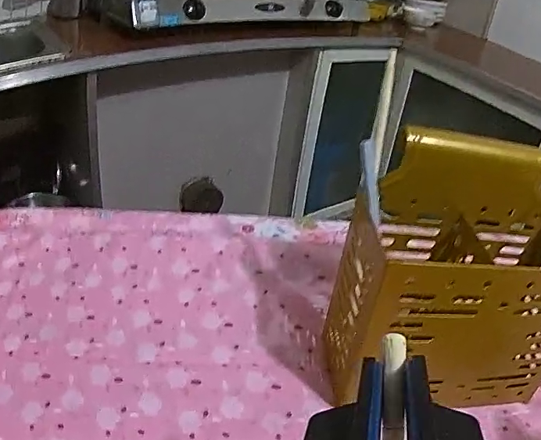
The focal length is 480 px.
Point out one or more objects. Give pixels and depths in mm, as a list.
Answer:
- pink flowered tablecloth (41,351): 305 mm
- yellow slotted utensil holder (463,304): 242 mm

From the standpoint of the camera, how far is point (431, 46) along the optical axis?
1287 mm

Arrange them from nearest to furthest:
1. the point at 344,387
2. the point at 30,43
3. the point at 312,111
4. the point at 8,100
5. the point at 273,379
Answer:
the point at 344,387
the point at 273,379
the point at 8,100
the point at 30,43
the point at 312,111

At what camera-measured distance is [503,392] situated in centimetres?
29.5

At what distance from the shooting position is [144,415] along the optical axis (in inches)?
10.86

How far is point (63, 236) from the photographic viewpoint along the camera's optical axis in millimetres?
408

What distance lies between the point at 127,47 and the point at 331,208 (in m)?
0.90

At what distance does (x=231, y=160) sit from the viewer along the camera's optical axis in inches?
50.69

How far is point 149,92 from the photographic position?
3.347 ft

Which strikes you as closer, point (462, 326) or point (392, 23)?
point (462, 326)

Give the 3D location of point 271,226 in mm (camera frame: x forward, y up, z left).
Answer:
(452, -6, -1)

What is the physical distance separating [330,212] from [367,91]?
42.3 cm

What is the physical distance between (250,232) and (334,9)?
3.184 ft

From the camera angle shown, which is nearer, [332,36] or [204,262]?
[204,262]

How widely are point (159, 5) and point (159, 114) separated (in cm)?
24.9

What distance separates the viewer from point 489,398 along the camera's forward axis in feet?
0.97

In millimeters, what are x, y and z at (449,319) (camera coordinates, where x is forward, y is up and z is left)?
(247, -54, -97)

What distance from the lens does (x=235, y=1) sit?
3.422 feet
